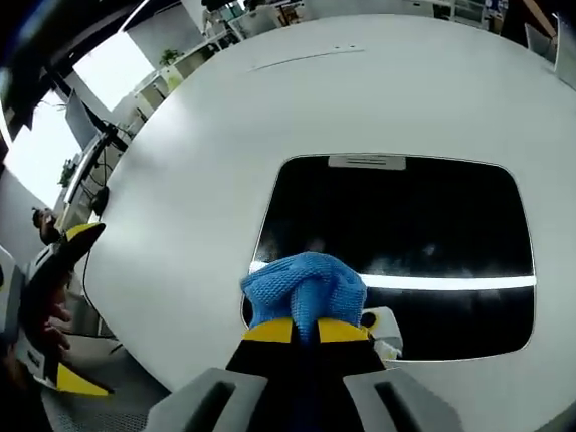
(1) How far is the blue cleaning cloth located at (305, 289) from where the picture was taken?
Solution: about 0.101 metres
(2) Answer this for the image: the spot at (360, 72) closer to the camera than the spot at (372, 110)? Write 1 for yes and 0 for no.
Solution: 0
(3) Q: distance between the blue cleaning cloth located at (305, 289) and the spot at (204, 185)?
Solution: about 0.198 metres
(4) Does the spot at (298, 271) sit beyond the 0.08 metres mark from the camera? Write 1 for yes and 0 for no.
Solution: 1
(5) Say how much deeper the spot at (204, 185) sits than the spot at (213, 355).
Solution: about 0.102 metres
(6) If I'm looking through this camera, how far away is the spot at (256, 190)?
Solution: about 0.210 metres
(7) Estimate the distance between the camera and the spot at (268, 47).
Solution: about 0.509 metres
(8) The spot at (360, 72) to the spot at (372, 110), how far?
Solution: about 0.117 metres
